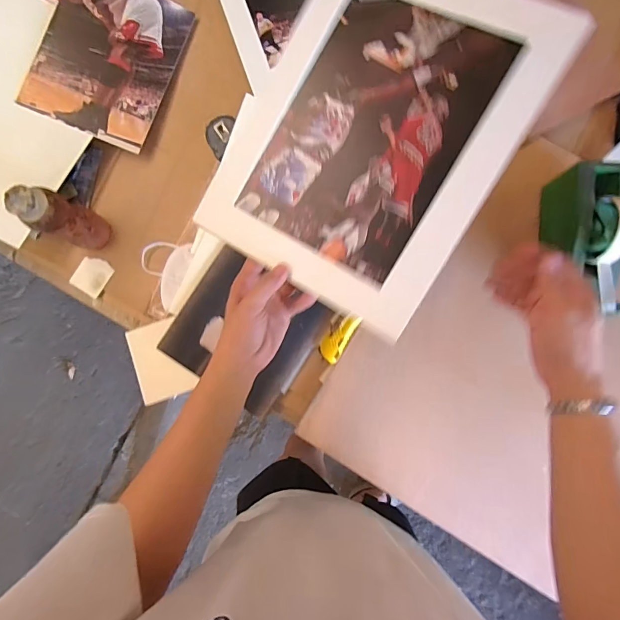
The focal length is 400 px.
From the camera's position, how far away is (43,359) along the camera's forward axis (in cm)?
145.9

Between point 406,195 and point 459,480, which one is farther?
point 459,480

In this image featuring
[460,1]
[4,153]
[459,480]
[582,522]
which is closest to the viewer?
[582,522]

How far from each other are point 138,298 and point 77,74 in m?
0.368

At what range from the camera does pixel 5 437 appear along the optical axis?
1.465 meters

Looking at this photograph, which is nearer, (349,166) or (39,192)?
(349,166)

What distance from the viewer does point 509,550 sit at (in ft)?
1.845

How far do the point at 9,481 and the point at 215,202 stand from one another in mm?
1603

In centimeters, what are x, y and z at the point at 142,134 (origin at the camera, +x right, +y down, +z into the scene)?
(-27.7, -28.9, 66.0)

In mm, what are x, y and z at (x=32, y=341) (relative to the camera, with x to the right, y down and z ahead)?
(-1038, 120, 1474)

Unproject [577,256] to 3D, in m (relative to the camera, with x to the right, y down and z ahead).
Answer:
(0.348, -0.069, 0.522)

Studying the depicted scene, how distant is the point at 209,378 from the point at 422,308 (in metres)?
0.341

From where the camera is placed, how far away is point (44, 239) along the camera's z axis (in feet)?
2.150

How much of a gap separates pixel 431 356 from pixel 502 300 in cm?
17.5

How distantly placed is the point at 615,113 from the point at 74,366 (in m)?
1.642

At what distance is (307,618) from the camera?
300 millimetres

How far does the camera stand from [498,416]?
1.897ft

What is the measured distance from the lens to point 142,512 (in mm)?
373

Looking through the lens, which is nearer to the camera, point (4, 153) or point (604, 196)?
point (604, 196)

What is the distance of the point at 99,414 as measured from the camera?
1419 mm

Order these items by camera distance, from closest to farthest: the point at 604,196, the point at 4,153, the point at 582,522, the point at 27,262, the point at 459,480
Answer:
the point at 582,522 → the point at 604,196 → the point at 459,480 → the point at 27,262 → the point at 4,153

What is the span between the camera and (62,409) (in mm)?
1461

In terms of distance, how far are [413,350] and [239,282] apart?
0.306 m
